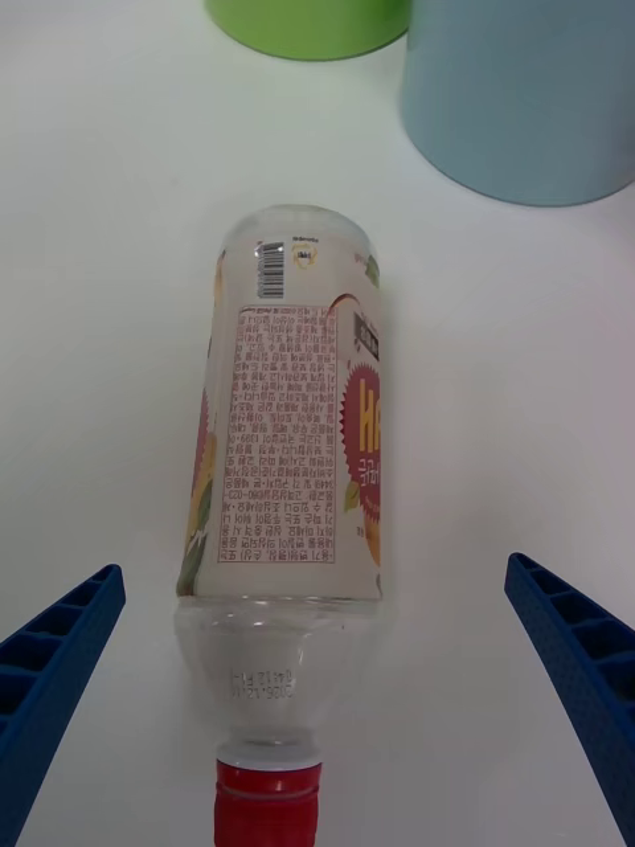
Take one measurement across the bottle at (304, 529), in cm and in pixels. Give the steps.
Physical span ≈ 6.3 cm
Endpoints: (190, 521), (379, 535)
Span in the image = √((379 - 190)² + (535 - 521)²) = 190 px
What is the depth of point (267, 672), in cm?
14.3
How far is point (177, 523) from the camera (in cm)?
21.9
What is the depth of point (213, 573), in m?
0.150
